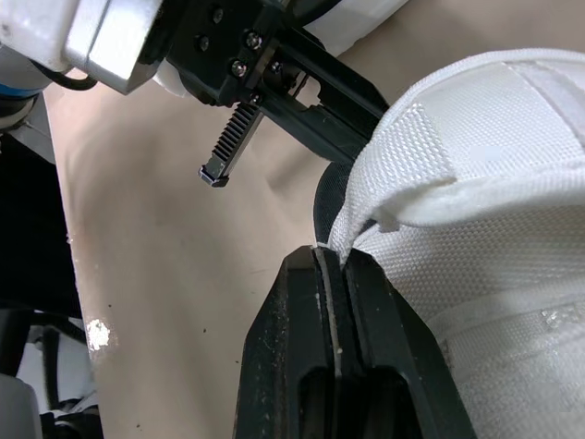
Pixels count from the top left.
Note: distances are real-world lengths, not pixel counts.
The distance of the point at (214, 29) from the point at (128, 13) is about 3.7 cm.
Between the point at (214, 29) and the point at (546, 401), the object deeper in the scene is the point at (214, 29).
The camera sees the point at (222, 303) at a depth of 19.5 cm.
Taking depth into account, the point at (546, 401) and the point at (474, 140) are 5.8 cm apart.
The z-distance from the camera to the point at (128, 13) is 8.0 cm.
